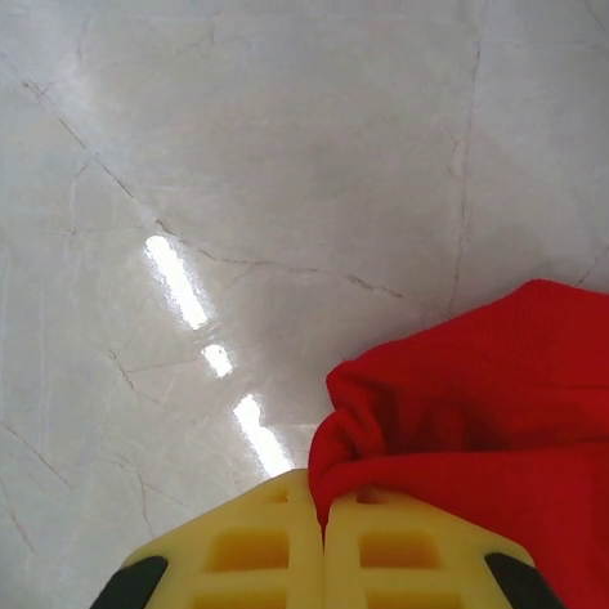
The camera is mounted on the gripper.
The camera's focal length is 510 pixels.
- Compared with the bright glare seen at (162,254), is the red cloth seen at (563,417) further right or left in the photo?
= right
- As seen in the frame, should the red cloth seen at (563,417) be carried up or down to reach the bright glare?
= up
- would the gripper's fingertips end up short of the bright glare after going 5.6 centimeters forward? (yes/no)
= No.
